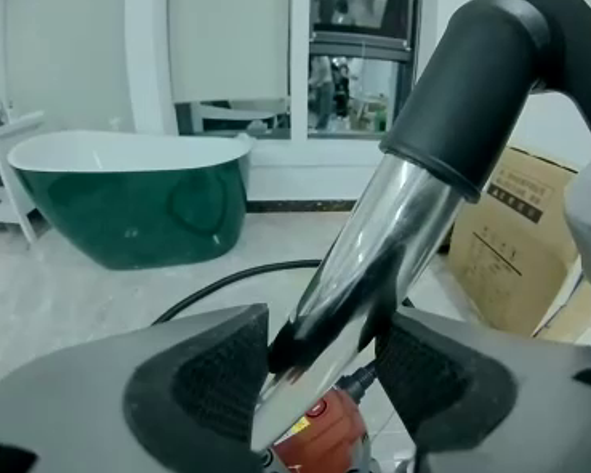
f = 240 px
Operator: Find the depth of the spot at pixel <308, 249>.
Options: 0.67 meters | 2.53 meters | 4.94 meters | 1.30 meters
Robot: 1.30 meters
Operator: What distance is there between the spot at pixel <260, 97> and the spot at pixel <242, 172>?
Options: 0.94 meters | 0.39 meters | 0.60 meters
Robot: 0.60 meters
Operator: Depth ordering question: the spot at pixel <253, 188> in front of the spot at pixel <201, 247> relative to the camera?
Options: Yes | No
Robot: No
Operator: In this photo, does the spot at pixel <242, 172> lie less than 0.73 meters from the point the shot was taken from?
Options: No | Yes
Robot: No
